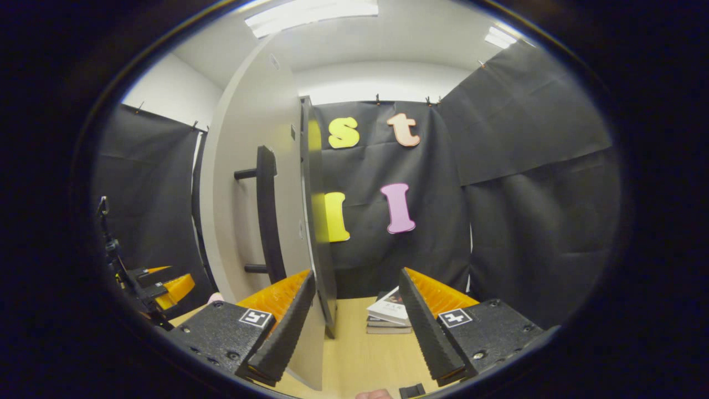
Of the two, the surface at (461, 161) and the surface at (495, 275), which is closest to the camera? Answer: the surface at (495, 275)
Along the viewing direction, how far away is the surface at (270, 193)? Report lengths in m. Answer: 0.139 meters
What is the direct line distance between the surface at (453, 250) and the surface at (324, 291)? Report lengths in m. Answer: 0.729 meters
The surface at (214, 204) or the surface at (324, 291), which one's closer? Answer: the surface at (214, 204)
